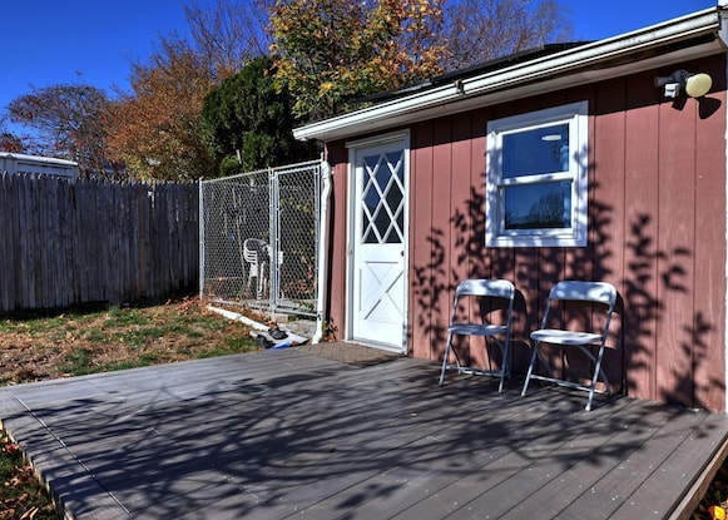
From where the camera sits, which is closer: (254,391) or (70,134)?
(254,391)

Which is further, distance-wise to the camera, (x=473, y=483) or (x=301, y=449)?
(x=301, y=449)

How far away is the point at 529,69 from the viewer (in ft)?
12.1

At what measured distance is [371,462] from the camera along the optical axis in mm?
2617

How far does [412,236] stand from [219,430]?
106 inches

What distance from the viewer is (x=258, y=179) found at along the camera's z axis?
8.17m

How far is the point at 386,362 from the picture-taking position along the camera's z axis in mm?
4912

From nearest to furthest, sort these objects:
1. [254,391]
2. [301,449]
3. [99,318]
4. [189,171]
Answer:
[301,449]
[254,391]
[99,318]
[189,171]

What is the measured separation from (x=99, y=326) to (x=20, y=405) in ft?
10.5

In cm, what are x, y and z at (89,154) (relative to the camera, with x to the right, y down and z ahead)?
(-976, -375, 1884)

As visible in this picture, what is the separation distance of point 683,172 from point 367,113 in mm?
2787

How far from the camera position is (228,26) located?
561 inches

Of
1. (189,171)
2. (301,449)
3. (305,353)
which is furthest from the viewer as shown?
(189,171)

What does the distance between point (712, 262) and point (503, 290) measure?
58.1 inches

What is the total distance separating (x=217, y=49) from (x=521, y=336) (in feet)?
42.5

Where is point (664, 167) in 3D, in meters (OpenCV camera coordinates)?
(2.01, -0.62, 3.43)

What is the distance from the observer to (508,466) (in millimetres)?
2521

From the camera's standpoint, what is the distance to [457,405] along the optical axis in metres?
3.54

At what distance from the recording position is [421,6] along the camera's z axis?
32.2 feet

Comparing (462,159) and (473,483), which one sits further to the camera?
(462,159)

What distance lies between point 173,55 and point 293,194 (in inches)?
354

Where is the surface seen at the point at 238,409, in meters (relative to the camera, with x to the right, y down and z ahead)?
(-0.84, 1.00, 3.55)

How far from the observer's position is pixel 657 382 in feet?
11.3
